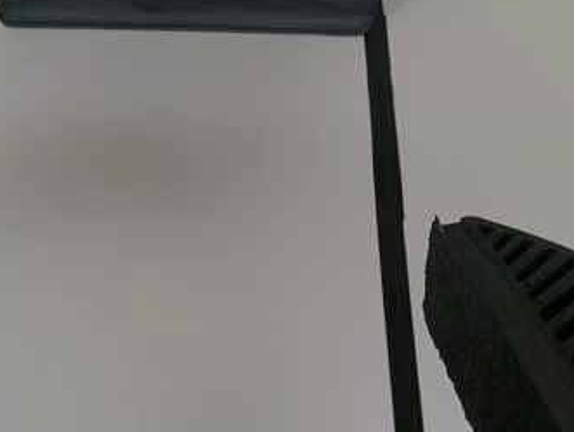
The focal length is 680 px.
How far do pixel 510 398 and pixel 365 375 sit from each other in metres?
0.364

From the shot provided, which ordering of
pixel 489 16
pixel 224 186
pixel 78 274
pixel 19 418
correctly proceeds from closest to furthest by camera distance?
pixel 19 418 → pixel 78 274 → pixel 224 186 → pixel 489 16

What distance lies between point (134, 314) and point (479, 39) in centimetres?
34.5

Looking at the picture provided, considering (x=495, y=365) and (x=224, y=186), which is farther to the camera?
(x=224, y=186)

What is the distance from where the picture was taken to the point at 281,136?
0.502m

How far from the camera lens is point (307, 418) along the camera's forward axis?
425mm

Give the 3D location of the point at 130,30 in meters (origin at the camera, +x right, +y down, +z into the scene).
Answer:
(-0.123, -0.146, 0.527)

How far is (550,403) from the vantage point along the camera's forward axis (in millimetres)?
76

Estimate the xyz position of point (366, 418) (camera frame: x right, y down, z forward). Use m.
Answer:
(0.049, 0.125, 0.429)

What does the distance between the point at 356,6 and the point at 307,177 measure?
142 millimetres

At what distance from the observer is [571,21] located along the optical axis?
56.7cm

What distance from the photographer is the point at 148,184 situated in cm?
47.8

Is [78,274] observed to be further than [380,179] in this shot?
No

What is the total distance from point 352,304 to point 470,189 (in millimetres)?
124

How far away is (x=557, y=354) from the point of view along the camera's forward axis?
8.2 centimetres

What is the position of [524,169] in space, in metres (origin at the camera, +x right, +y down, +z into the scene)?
(0.173, -0.034, 0.508)

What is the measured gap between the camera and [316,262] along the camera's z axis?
1.528 ft

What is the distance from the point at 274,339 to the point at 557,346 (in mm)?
367

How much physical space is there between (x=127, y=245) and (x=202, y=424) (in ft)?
0.420

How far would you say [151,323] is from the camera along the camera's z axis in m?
0.440

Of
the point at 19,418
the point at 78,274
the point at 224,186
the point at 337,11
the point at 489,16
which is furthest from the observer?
the point at 489,16

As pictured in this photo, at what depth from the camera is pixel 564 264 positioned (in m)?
0.097

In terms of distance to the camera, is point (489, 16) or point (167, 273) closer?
point (167, 273)
